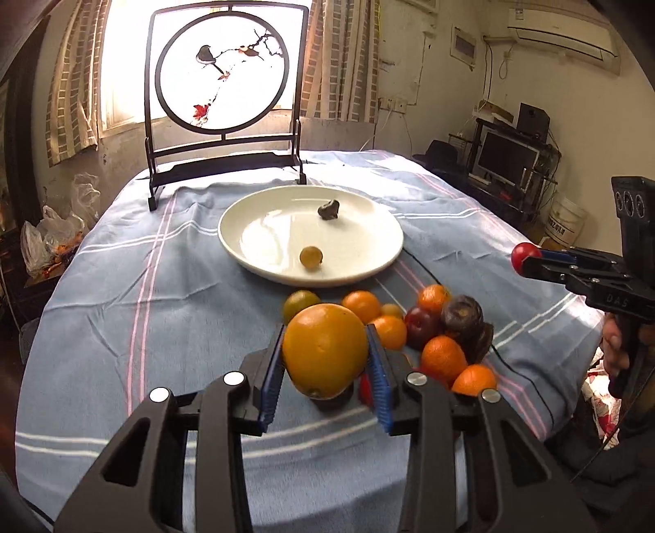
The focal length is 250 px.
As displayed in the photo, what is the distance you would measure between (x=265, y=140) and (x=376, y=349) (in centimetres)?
55.7

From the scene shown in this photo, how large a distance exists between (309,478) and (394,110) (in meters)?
1.602

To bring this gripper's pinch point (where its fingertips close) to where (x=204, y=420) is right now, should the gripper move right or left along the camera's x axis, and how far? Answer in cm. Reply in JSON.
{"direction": "left", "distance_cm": 3.2}

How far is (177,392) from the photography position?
166 millimetres

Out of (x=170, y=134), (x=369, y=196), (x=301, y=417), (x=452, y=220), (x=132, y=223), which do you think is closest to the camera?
(x=301, y=417)

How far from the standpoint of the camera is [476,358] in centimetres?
19.5

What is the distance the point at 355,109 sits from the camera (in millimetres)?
1032

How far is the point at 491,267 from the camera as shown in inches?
13.65

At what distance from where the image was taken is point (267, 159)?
54.9 cm

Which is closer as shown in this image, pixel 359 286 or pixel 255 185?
pixel 359 286

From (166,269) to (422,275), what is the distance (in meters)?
0.334

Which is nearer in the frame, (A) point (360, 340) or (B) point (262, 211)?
(A) point (360, 340)

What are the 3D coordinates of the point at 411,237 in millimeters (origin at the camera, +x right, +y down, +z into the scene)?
(140, -51, 386)

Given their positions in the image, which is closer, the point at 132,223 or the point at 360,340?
the point at 360,340

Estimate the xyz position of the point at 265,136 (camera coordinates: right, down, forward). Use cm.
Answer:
(-13.7, -30.5, 51.0)

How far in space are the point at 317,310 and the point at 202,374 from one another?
151 mm

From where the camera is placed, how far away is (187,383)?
176mm

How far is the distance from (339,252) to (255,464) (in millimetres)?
267

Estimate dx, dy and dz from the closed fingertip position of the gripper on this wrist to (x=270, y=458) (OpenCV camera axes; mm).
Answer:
(-38, 99, 8)

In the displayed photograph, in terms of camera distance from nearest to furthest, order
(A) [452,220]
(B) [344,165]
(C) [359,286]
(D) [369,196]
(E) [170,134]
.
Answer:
(C) [359,286]
(A) [452,220]
(D) [369,196]
(B) [344,165]
(E) [170,134]

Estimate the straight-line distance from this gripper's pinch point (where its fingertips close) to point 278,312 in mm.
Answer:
127

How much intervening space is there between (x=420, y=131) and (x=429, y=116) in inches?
5.01

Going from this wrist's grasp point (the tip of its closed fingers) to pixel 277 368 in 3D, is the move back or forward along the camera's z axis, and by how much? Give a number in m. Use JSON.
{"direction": "back", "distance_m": 0.043}

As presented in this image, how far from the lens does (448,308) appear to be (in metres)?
0.218

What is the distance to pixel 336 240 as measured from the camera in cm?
36.1

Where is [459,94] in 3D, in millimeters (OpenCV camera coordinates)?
(915, -1190, 1221)

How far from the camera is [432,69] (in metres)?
1.103
